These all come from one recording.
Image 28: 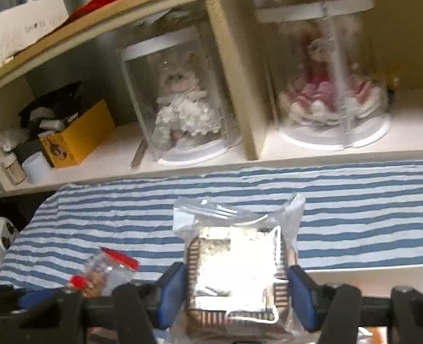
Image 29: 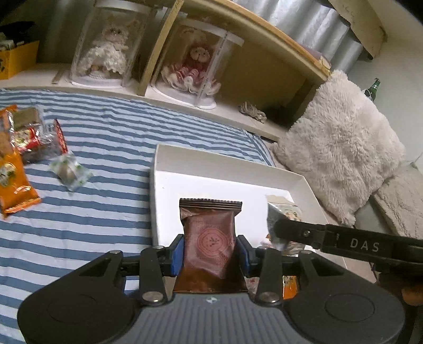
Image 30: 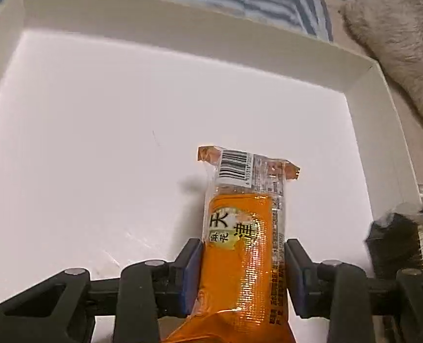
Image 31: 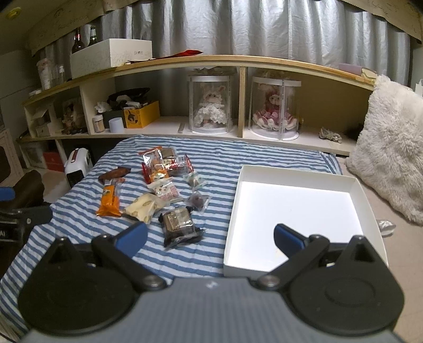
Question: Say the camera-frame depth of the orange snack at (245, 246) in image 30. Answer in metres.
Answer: 0.135

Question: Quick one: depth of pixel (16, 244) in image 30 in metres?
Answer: 0.194

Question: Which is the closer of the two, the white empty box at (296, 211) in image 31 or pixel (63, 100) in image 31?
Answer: white empty box at (296, 211) in image 31

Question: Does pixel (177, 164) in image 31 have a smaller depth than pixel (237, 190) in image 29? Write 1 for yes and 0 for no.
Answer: 0

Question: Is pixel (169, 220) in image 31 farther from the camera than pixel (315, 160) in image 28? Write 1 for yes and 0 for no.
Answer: 0

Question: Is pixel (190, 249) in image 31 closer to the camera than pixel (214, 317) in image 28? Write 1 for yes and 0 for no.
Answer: 0

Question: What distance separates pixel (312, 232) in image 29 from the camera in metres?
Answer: 0.129

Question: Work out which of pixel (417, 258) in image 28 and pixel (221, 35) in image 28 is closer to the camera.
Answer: pixel (417, 258) in image 28

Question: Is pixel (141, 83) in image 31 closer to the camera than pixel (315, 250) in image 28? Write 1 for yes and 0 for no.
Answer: 0

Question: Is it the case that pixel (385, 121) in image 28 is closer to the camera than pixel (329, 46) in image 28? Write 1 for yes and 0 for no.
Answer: 0

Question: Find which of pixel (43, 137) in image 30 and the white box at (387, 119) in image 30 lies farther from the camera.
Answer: white box at (387, 119) in image 30

